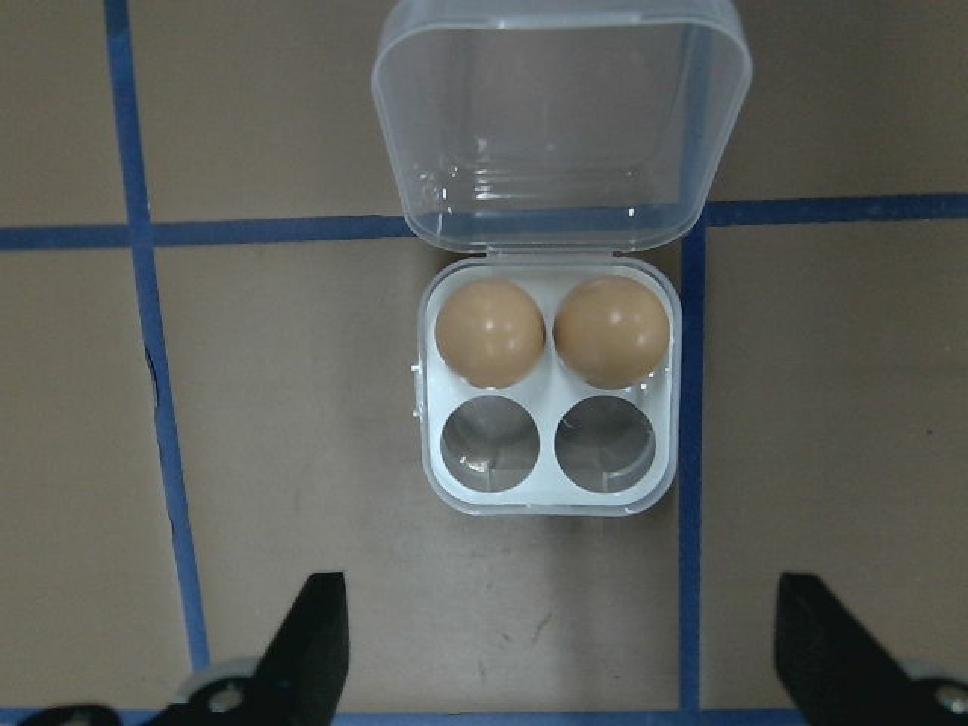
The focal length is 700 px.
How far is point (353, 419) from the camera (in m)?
0.32
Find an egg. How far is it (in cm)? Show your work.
Location: (610, 321)
Opposite edges: (572, 291), (651, 370)
Size in pixels = √((651 − 572)² + (370 − 291)²) = 112 px
Real size ≈ 4.0 cm
Distance = focal length × real size ÷ size in pixels = 700 × 4.0 ÷ 112 = 25.0 cm
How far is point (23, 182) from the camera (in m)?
0.30
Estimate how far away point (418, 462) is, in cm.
32.0
